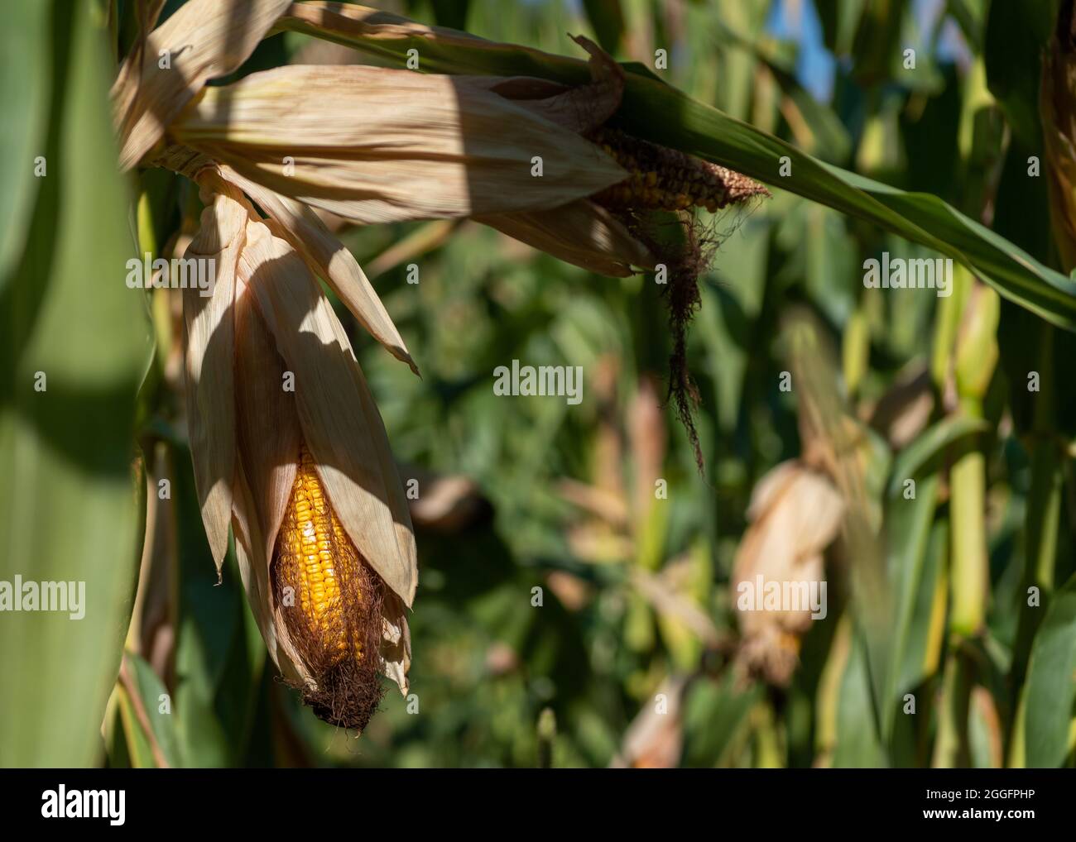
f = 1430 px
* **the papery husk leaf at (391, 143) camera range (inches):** 23.6
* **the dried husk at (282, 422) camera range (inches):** 24.0
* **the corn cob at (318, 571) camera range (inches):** 24.0
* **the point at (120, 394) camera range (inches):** 18.0
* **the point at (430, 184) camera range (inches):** 23.6
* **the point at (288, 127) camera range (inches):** 23.1
